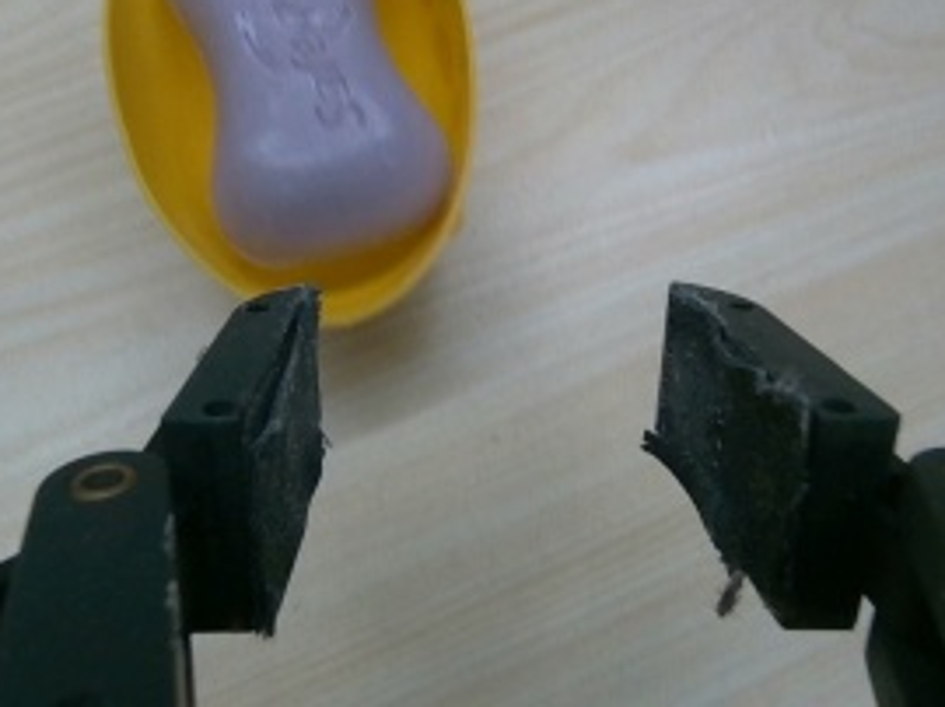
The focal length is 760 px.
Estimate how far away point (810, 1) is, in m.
0.238
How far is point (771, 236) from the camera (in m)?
0.211
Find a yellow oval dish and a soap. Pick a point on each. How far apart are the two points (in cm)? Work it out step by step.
Yellow oval dish: at (155, 61), depth ≈ 16.4 cm
Soap: at (330, 183), depth ≈ 14.6 cm
Difference across the image ≈ 5.0 cm
Depth difference = 16.4 - 14.6 = 1.8 cm
Total distance = √(difference across the image² + depth difference²) = √(5.0² + 1.8²) = 5.3 cm
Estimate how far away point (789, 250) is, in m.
0.210
